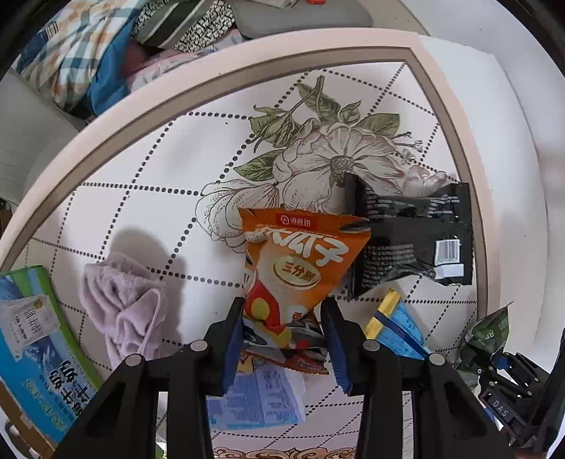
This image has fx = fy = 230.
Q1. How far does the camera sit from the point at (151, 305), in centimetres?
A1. 11.3 centimeters

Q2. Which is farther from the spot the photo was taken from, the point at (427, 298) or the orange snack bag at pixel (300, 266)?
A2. the point at (427, 298)

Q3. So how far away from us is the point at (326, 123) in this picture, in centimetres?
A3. 13.9 centimeters

